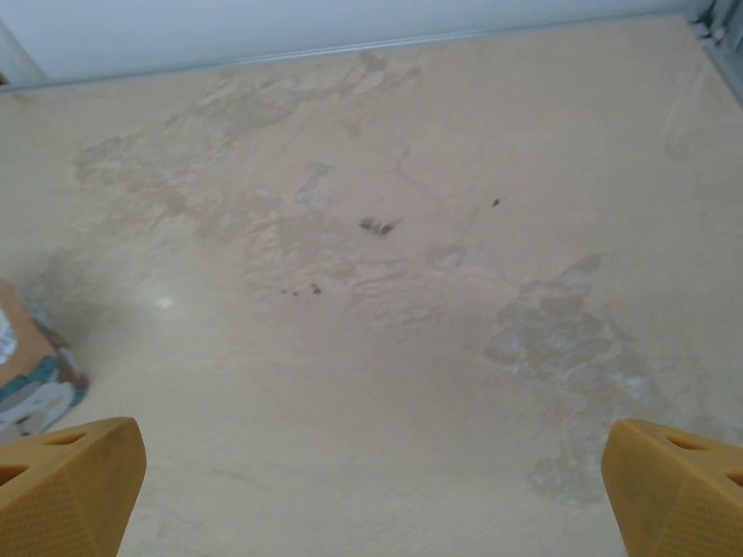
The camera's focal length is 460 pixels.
### how far to the orange box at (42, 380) from the fingertips
I need it in inches.
That's about 11.7 inches.

